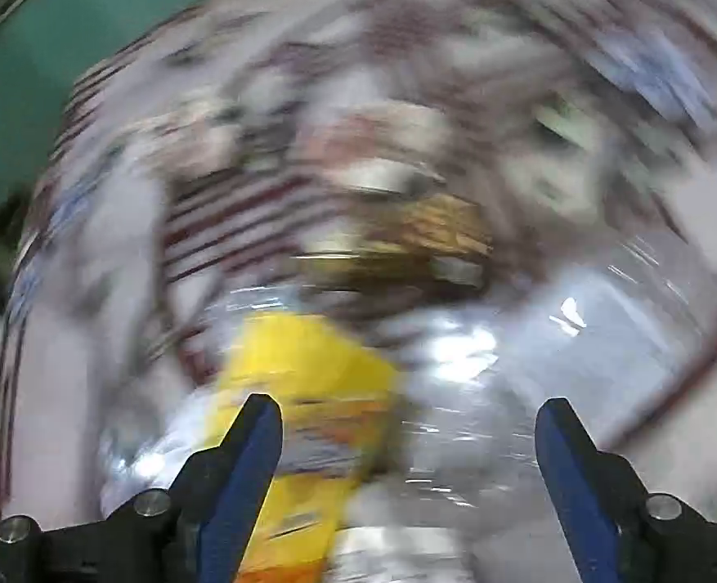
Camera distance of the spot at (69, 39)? It's about 217.7 cm away.
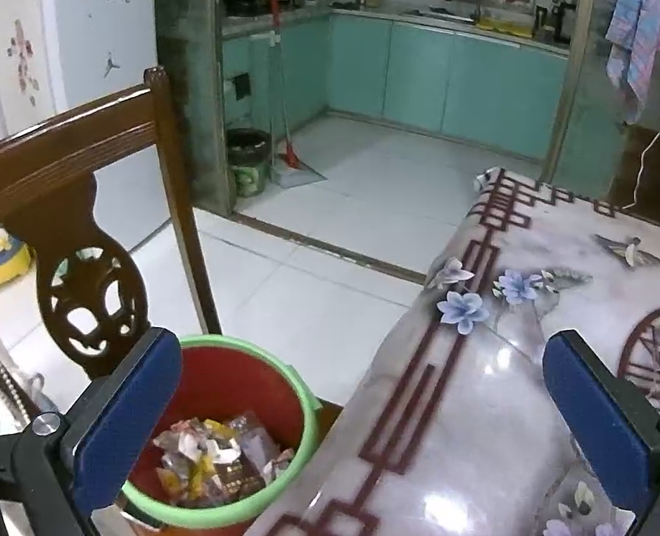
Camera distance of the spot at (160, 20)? It's about 147.3 cm away.
